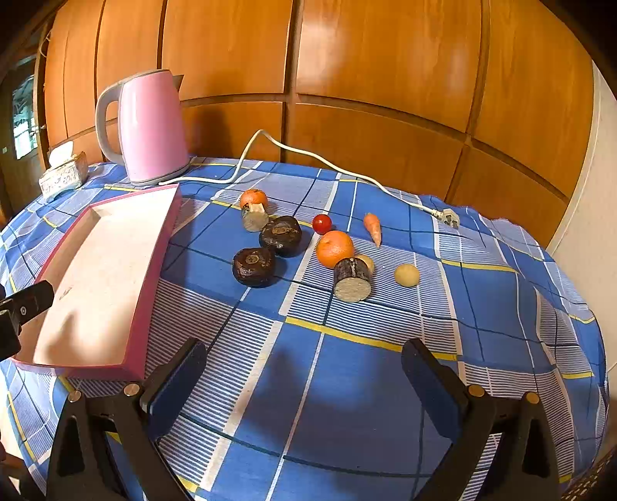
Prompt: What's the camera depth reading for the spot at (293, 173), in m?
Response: 0.445 m.

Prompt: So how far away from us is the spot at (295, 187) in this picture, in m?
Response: 0.402 m.

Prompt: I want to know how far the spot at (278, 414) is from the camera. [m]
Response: 0.138 m.

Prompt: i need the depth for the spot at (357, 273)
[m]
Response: 0.208 m.

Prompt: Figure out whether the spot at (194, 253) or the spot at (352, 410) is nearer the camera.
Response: The spot at (352, 410).

